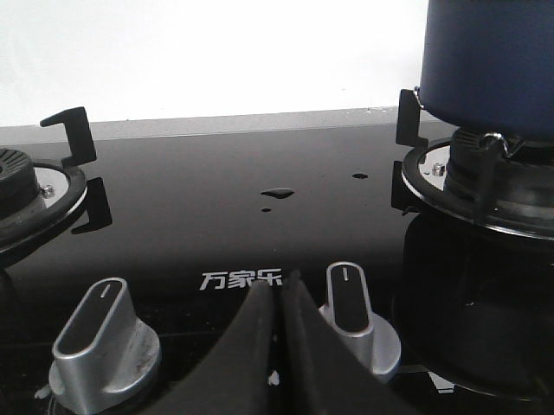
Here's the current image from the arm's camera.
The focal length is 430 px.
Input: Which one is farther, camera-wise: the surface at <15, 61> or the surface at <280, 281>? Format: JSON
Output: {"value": "surface at <15, 61>"}
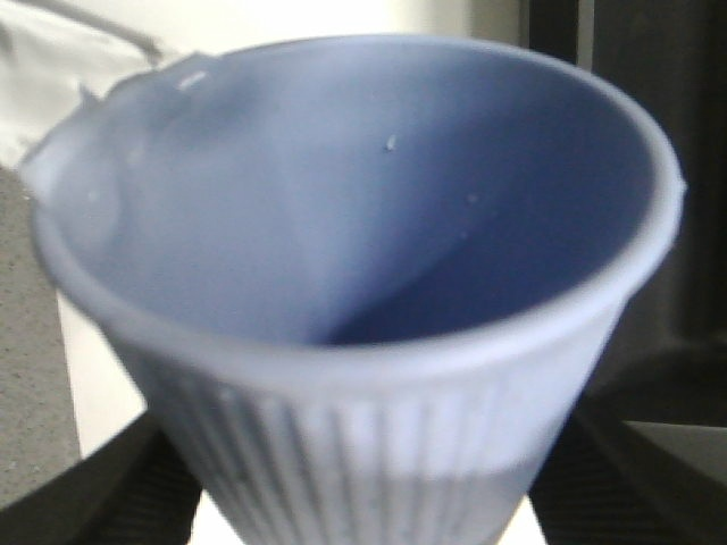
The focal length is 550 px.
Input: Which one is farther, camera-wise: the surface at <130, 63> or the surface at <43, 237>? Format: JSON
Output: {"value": "surface at <130, 63>"}
